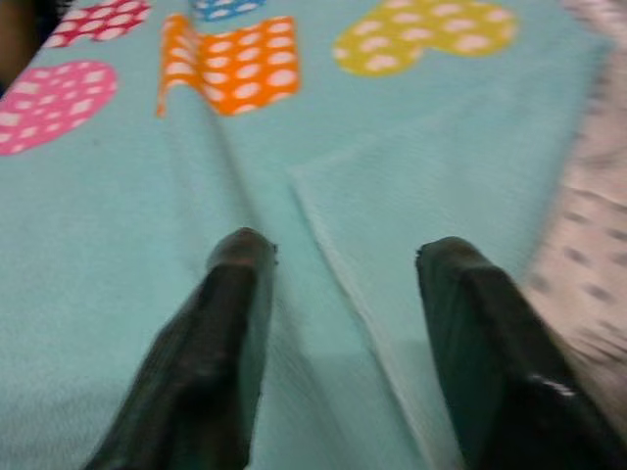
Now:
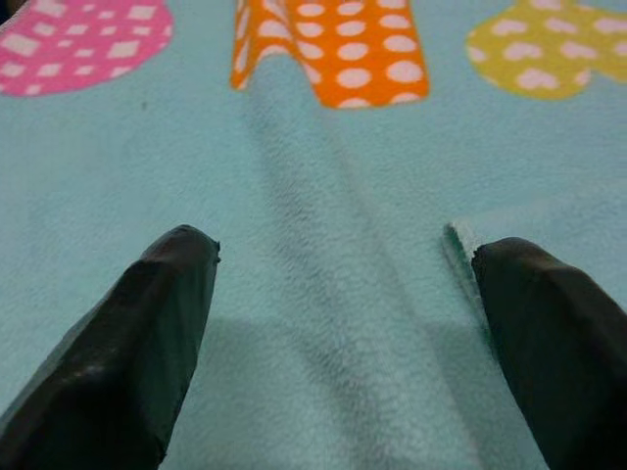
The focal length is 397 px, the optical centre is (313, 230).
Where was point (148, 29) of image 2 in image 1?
[99, 88]
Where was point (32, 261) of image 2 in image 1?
[25, 256]
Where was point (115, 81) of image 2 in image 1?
[75, 130]
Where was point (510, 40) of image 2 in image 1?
[366, 36]
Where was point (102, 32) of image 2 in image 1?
[65, 97]
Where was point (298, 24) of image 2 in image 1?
[207, 60]
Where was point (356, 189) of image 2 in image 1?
[236, 165]
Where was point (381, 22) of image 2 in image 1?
[269, 44]
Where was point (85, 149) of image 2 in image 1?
[56, 180]
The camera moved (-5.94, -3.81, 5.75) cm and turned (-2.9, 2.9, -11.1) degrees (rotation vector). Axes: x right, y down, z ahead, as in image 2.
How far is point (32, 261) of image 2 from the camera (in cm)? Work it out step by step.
Match in image 1: (25, 256)
Lens distortion: small
Without the rotation = (25, 256) rotated by (2.9, -2.9, 11.1) degrees = (-5, 176)
Disparity in y = 176 - 261 = -85 px
Pixels from centre = 176 - 230 = -54 px
Depth = (focal length * move down - pixels from centre * move ahead) / disparity = (397 * (-3.81) - (-54) * 5.75) / (-85) = (-1512.57 - (-310.5)) / (-85) = -1202.07 / (-85) = 14.1 cm
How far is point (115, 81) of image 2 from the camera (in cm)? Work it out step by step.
Match in image 1: (75, 130)
Lens distortion: small
Without the rotation = (75, 130) rotated by (2.9, -2.9, 11.1) degrees = (70, 56)
Disparity in x = 70 - 115 = -45 px
Pixels from centre = 70 - 313 = -243 px
Depth = (focal length * move right - pixels from centre * move ahead) / disparity = (397 * (-5.94) - (-243) * 5.75) / (-45) = (-2358.18 - (-1397.25)) / (-45) = -960.93 / (-45) = 21.4 cm
